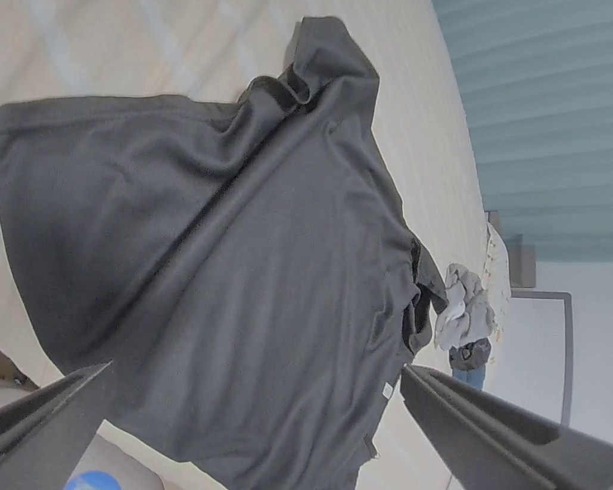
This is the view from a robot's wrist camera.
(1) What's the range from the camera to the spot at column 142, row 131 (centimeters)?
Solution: 15.8 cm
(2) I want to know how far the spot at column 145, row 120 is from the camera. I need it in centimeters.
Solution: 15.9 cm
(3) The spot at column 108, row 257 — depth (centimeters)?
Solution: 14.9 cm
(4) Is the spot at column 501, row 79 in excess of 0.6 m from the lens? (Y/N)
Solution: Y
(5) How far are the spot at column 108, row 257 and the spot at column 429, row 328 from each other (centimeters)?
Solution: 51.4 cm
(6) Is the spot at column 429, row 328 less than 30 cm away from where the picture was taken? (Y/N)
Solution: N
